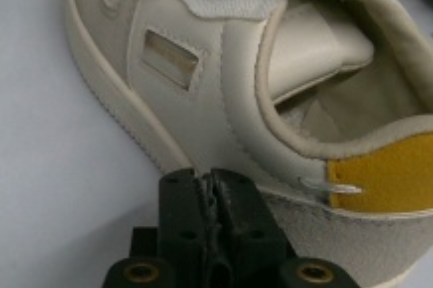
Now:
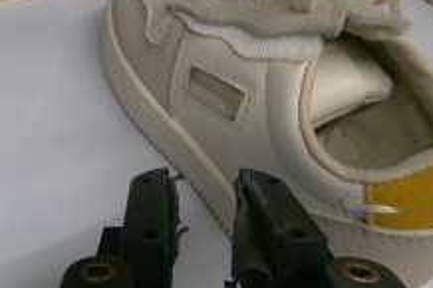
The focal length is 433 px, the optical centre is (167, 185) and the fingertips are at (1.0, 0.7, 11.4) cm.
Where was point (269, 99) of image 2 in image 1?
[224, 64]
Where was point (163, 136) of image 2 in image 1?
[123, 109]
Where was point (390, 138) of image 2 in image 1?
[370, 110]
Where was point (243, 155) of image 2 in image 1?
[198, 129]
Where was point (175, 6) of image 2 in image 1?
out of view
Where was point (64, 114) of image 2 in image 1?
[23, 93]
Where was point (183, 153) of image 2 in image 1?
[143, 128]
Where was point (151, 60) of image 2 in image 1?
[108, 26]
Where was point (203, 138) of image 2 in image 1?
[161, 110]
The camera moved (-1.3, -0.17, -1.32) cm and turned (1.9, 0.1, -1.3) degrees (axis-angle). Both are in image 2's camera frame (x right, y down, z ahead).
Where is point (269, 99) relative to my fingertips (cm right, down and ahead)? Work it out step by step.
Same point in image 1: (224, 64)
Lens distortion: small
Without the rotation = (224, 64) rotated by (-1.9, -0.1, 1.3) degrees = (225, 81)
Shift in x = 225 − 269 = -44 px
Pixels from centre = 225 − 167 = 58 px
Depth = (focal length × move right − pixels from centre × move ahead) ÷ shift = (433 × (-1.3) − 58 × (-1.32)) ÷ (-44) = (-562.9 − (-76.56)) ÷ (-44) = -486.34 ÷ (-44) = 11.1 cm
Right of the camera = (x − centre x) × depth ÷ focal length = (269 − 167) × 11.1 ÷ 433 = 2.6 cm
Down from the camera = (y − centre y) × depth ÷ focal length = (99 − 185) × 11.1 ÷ 433 = -2.2 cm
Offset = (right, down, depth) − fingertips = (2.6, -2.2, 11.1) − (1.0, 0.7, 11.4) = (1.6, -2.9, -0.3) cm
Would the fingertips close on that exact spot? no
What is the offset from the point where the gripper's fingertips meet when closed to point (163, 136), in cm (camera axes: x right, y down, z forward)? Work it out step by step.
Same point in image 1: (123, 109)
Lens distortion: small
Without the rotation = (123, 109) rotated by (-1.9, -0.1, 1.3) degrees = (124, 123)
Shift in x = 124 − 163 = -39 px
Pixels from centre = 124 − 167 = -43 px
Depth = (focal length × move right − pixels from centre × move ahead) ÷ shift = (433 × (-1.3) − (-43) × (-1.32)) ÷ (-39) = (-562.9 − 56.76) ÷ (-39) = -619.66 ÷ (-39) = 15.9 cm
Right of the camera = (x − centre x) × depth ÷ focal length = (163 − 167) × 15.9 ÷ 433 = -0.1 cm
Down from the camera = (y − centre y) × depth ÷ focal length = (136 − 185) × 15.9 ÷ 433 = -1.8 cm
Offset = (right, down, depth) − fingertips = (-0.1, -1.8, 15.9) − (1.0, 0.7, 11.4) = (-1.1, -2.5, 4.5) cm
Would the fingertips close on that exact spot? no
